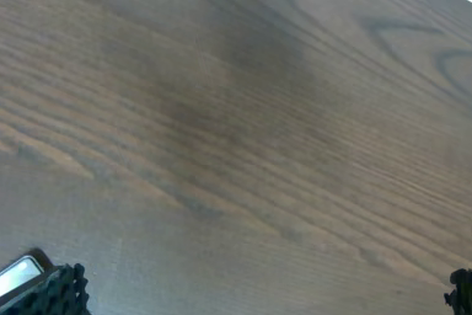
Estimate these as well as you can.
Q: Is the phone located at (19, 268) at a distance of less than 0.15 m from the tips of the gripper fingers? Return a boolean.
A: false
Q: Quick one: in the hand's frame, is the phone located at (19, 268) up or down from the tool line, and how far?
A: 0.126 m down
